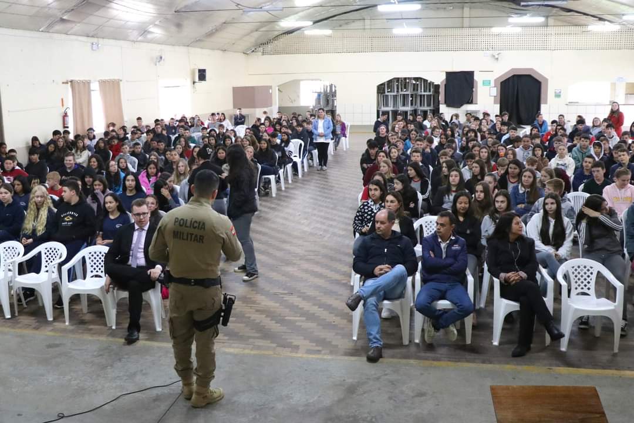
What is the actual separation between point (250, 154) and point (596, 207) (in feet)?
18.3

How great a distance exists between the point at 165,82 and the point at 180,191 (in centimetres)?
1001

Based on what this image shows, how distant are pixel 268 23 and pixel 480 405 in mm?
16388

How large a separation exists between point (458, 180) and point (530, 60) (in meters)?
15.2

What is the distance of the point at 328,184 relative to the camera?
1195 cm

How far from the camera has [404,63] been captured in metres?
21.0

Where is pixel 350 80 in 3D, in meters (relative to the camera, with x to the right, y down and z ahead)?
(1.10, -4.34, 21.39)

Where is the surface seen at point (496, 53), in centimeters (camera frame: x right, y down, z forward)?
(567, -496, 2034)

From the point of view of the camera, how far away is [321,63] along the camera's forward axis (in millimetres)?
21516

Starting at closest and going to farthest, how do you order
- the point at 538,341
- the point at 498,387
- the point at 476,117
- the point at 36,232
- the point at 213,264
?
the point at 498,387 → the point at 213,264 → the point at 538,341 → the point at 36,232 → the point at 476,117

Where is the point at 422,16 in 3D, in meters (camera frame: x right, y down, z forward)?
(3.36, -6.18, 20.47)

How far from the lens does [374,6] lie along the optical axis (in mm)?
17438

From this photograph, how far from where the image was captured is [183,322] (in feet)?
12.4

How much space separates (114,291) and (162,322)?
46 centimetres

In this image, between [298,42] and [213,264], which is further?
[298,42]

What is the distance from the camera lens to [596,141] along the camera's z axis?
9.27 m

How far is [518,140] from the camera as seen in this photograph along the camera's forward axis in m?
9.98

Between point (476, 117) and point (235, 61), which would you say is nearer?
point (476, 117)

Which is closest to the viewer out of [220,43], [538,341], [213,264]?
[213,264]

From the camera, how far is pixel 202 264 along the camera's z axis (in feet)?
12.1

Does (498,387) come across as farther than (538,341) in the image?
No

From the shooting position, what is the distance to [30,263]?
6.08 meters

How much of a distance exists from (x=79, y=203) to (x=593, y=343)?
4545 mm
